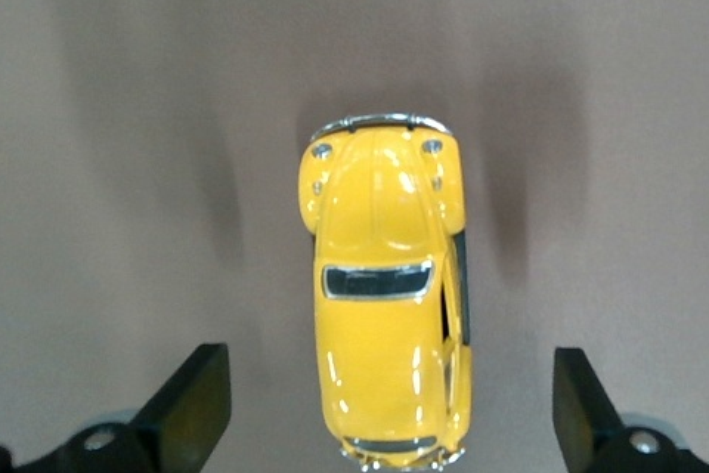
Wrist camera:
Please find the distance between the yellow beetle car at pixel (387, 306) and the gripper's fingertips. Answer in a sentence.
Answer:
The yellow beetle car at pixel (387, 306) is located 1.0 in from the end effector's fingertips.
